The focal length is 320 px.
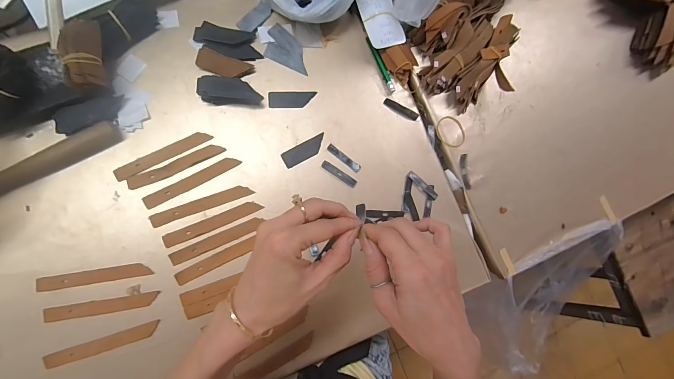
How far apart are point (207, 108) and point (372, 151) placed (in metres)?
0.229

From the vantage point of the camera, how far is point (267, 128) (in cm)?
42.8

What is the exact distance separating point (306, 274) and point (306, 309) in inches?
7.17

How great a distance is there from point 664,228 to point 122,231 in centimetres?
108.4

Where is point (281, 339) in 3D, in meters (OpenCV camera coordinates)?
(-0.070, 0.190, 0.399)

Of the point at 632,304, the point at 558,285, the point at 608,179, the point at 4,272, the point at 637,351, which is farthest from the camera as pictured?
the point at 637,351

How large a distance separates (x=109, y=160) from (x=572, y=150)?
0.647 metres

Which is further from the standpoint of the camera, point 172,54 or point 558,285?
point 558,285

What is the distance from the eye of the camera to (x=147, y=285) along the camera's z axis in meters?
0.388

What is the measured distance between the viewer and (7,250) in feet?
1.208

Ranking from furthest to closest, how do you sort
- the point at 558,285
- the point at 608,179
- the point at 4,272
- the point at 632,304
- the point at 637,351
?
the point at 637,351, the point at 632,304, the point at 558,285, the point at 608,179, the point at 4,272

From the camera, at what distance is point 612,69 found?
499mm

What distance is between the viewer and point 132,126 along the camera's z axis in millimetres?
403

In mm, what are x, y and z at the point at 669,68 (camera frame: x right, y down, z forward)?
(526, -191, 500)

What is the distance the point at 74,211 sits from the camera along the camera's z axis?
1.253ft

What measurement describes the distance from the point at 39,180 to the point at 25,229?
59mm

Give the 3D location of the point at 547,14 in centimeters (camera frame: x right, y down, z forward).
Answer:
(32.9, -27.3, 49.4)

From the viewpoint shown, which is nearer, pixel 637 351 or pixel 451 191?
pixel 451 191

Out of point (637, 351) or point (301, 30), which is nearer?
point (301, 30)

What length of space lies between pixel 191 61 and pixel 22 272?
0.319 meters

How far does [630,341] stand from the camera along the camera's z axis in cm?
121.6

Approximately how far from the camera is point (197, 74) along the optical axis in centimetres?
41.8

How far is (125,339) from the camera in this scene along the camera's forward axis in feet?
1.245
